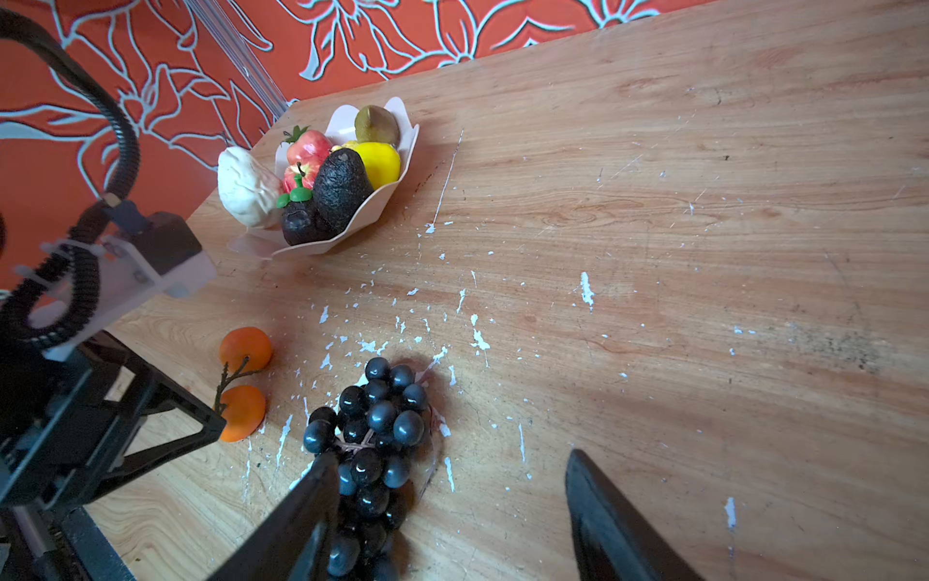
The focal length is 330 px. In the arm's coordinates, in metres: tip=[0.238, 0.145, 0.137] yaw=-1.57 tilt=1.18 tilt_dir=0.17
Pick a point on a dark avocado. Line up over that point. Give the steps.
Dark avocado: at (341, 188)
Spot straight below the gripper: (536, 518)
Offset right in the picture ≈ -0.129 m
Offset up in the picture ≈ 0.234 m
Picture right, in the arm's axes = (cos(yaw), sin(yaw)) = (cos(-1.57), sin(-1.57)) = (0.001, -1.000)
Picture up, in the arm's axes = (-sin(yaw), cos(yaw)) = (1.000, 0.001)
Move = offset right * picture right + offset up * picture up = -0.129 * (0.001, -1.000) + 0.234 * (1.000, 0.001) = (0.234, 0.129) m
Target = tip + move = (0.238, 0.145) + (0.234, 0.129) = (0.472, 0.274) m
Distance to move = sqrt(0.234^2 + 0.129^2) = 0.267 m
Lined up before the move (within 0.02 m)? 0.267 >= 0.02, so no
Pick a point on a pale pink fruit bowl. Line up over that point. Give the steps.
Pale pink fruit bowl: at (374, 208)
Spot straight below the gripper: (536, 518)
Offset right in the picture ≈ -0.118 m
Offset up in the picture ≈ 0.245 m
Picture right, in the arm's axes = (cos(yaw), sin(yaw)) = (cos(-1.57), sin(-1.57)) = (0.001, -1.000)
Picture up, in the arm's axes = (-sin(yaw), cos(yaw)) = (1.000, 0.001)
Move = offset right * picture right + offset up * picture up = -0.118 * (0.001, -1.000) + 0.245 * (1.000, 0.001) = (0.245, 0.118) m
Target = tip + move = (0.238, 0.145) + (0.245, 0.118) = (0.483, 0.263) m
Distance to move = sqrt(0.245^2 + 0.118^2) = 0.272 m
Lined up before the move (within 0.02 m)? 0.272 >= 0.02, so no
